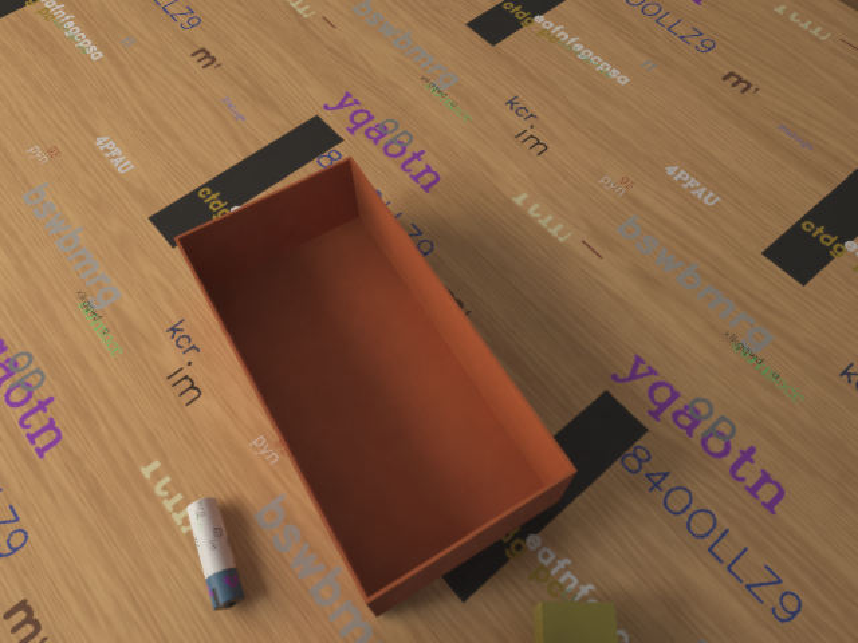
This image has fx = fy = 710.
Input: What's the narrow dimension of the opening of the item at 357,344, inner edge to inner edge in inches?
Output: 4 in
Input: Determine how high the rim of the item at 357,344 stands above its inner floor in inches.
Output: 2 in
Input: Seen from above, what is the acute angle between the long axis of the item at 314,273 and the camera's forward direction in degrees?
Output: 30°
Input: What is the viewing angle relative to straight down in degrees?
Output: 28°
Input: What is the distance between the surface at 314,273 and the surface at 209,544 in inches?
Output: 6 in
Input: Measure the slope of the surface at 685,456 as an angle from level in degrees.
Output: 0°
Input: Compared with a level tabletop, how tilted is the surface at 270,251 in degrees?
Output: 89°
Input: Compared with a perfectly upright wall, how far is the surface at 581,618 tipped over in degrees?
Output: 90°
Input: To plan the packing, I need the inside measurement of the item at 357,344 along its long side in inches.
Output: 8 in
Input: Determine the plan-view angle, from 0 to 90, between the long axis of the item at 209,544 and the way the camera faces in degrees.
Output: 22°
